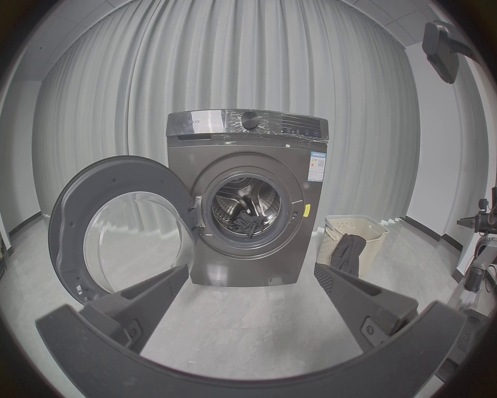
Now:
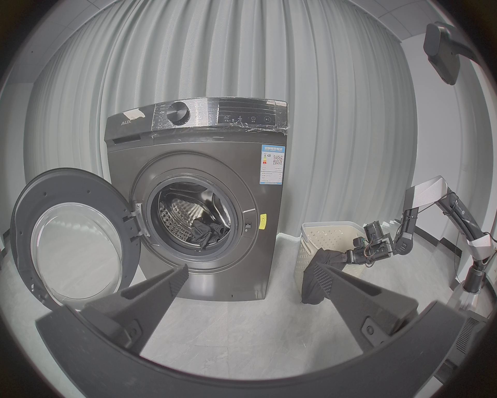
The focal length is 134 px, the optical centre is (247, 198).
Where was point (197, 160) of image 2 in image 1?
[262, 160]
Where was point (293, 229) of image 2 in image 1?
hidden
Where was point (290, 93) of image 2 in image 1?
[312, 101]
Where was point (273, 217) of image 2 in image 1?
[315, 207]
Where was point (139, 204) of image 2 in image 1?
[199, 197]
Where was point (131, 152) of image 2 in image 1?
[198, 149]
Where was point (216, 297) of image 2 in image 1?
[257, 282]
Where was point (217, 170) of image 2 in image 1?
[277, 169]
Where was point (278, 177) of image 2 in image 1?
[320, 176]
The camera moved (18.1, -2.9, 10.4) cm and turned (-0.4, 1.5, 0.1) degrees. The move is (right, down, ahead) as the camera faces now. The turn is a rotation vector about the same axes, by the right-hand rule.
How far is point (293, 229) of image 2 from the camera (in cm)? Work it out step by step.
Match in image 1: hidden, so can't triangulate
Estimated depth ≈ 112.0 cm
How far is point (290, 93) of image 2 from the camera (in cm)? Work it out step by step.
Match in image 1: (312, 101)
Lens distortion: too large to triangulate
Estimated depth ≈ 76.0 cm
